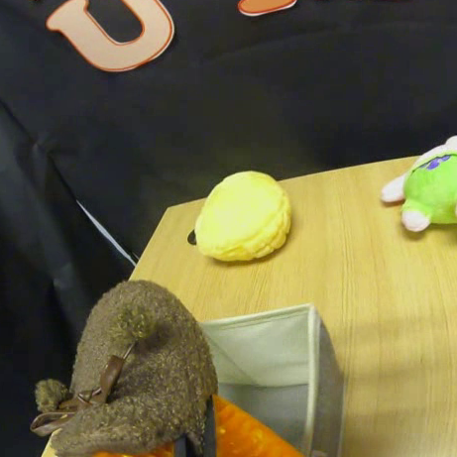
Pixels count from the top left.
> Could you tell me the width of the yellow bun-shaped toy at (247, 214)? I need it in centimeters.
~14.0 cm
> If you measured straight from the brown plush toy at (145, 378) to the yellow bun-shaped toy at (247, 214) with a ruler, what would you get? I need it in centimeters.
~37.0 cm
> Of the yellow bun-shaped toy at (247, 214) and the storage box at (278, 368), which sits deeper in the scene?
the yellow bun-shaped toy
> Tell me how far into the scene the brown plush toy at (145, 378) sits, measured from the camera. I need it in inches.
~4.9 in
